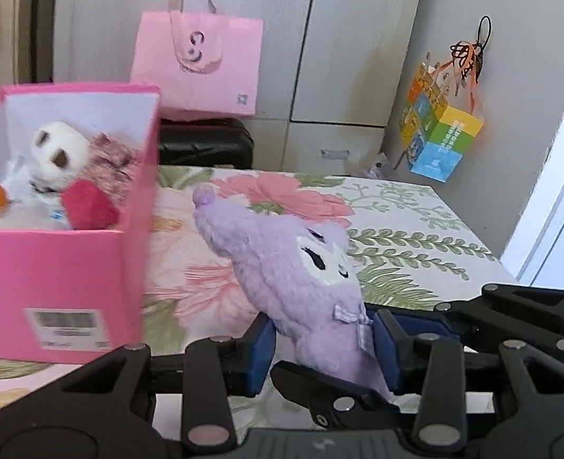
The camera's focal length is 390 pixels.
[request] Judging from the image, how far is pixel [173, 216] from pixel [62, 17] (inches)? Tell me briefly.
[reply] Close to 32.2 inches.
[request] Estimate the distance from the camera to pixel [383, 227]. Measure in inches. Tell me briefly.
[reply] About 17.5 inches.
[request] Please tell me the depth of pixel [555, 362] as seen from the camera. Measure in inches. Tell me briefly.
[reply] Looks like 2.9 inches.
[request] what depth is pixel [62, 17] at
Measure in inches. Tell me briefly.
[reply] 31.6 inches.
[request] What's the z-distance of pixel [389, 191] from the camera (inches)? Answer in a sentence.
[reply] I'd say 21.0 inches.
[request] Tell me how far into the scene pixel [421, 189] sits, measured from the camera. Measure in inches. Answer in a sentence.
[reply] Its depth is about 22.2 inches.
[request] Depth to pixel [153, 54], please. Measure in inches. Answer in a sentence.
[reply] It's roughly 33.5 inches from the lens.
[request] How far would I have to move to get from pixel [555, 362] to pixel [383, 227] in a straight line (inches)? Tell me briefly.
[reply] Somewhere around 14.7 inches.
